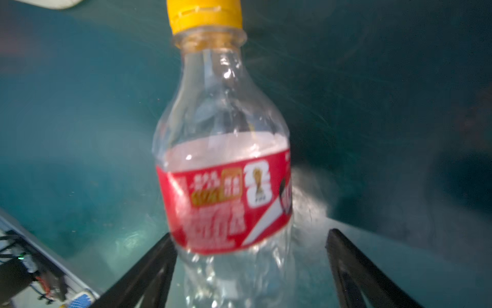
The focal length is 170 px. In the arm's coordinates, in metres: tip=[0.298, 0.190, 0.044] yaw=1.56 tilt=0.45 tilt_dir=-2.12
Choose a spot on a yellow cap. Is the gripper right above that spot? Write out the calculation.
Yellow cap: at (190, 13)
Where the gripper would land: (261, 206)
Gap right in the image ≈ -0.016 m
Gap up in the image ≈ 0.100 m
Image right, in the arm's axes = (cos(yaw), sin(yaw)) = (cos(1.56), sin(1.56)) = (0.011, 1.000)
Image up, in the arm's axes = (-sin(yaw), cos(yaw)) = (-1.000, 0.011)
Move = gap right · image right + gap up · image up = -0.016 · (0.011, 1.000) + 0.100 · (-1.000, 0.011) = (-0.100, -0.015) m
Goal = tip + move = (0.298, 0.190) + (-0.100, -0.015) = (0.198, 0.175) m
Length of the move = √((-0.100)² + (-0.015)²) = 0.101 m
Lined up (within 0.02 m)? 0.101 ≥ 0.02, so no
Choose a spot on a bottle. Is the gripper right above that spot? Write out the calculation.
Bottle: at (226, 205)
Where the gripper would land: (261, 206)
Gap right in the image ≈ 0.003 m
Gap up in the image ≈ 0.035 m
Image right, in the arm's axes = (cos(yaw), sin(yaw)) = (cos(1.56), sin(1.56)) = (0.011, 1.000)
Image up, in the arm's axes = (-sin(yaw), cos(yaw)) = (-1.000, 0.011)
Move = gap right · image right + gap up · image up = 0.003 · (0.011, 1.000) + 0.035 · (-1.000, 0.011) = (-0.035, 0.003) m
Goal = tip + move = (0.298, 0.190) + (-0.035, 0.003) = (0.263, 0.193) m
Length of the move = √((-0.035)² + 0.003²) = 0.035 m
Lined up (within 0.02 m)? 0.035 ≥ 0.02, so no
